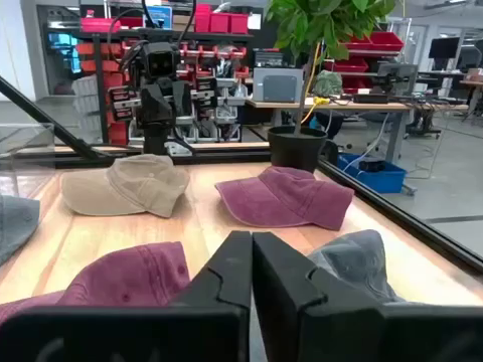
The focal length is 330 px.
The maroon hat at [282, 199] sits 15.4 inches from the gripper's fingertips.
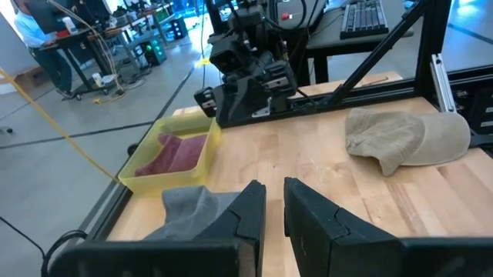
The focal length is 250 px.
The hat at [401, 138] sits 17.5 inches from the gripper's fingertips.
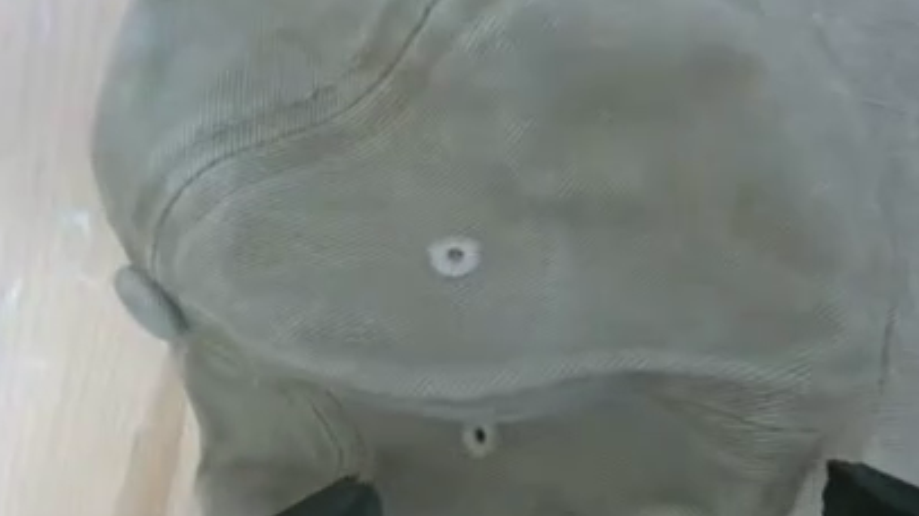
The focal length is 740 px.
The hat sits 1.5 inches from the gripper's fingertips.
